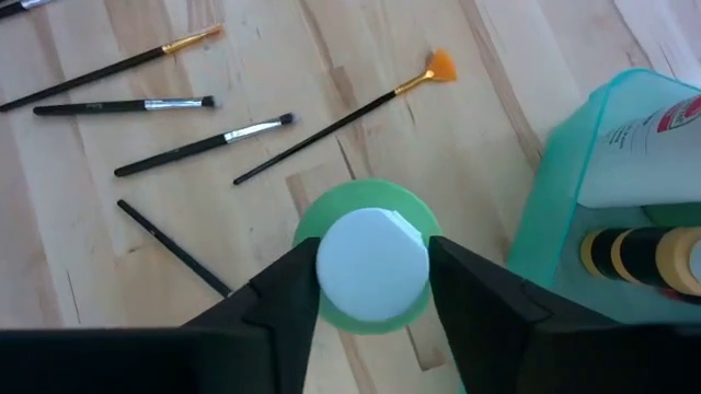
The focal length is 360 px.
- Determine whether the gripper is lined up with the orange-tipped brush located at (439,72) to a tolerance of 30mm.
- No
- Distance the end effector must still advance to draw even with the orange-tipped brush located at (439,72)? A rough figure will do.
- 0.17m
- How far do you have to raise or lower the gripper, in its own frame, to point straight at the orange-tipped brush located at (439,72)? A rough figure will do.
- Up 0.05m
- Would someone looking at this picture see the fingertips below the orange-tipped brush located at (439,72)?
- Yes
